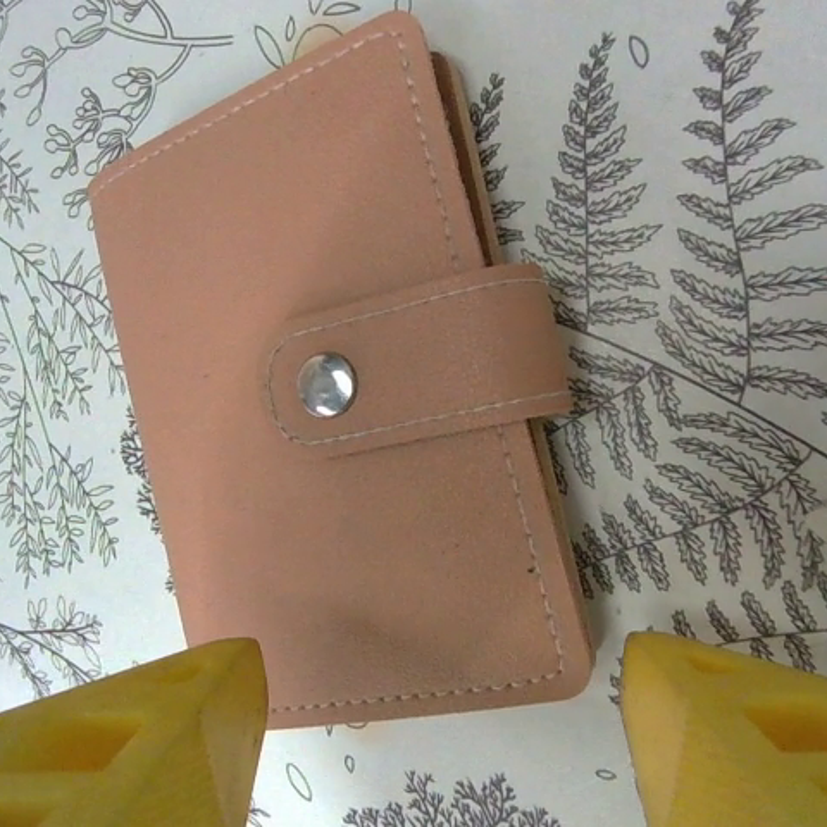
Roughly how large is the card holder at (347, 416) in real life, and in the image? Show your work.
Actual size ≈ 10.7 cm
Edge pixels: (280, 70), (423, 714)
Size in pixels = sqrt((423 - 280)^2 + (714 - 70)^2) = 660 px
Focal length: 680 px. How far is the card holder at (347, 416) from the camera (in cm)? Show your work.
Depth = focal length * actual size / size in pixels = 680 * 10.7 / 660 = 11.0 cm
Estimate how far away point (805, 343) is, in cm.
9.3
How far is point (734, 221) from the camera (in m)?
0.096
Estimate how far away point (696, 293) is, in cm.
9.9
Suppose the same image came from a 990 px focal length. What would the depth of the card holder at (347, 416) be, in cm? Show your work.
Depth = focal length * actual size / size in pixels = 990 * 10.7 / 660 = 16.1 cm
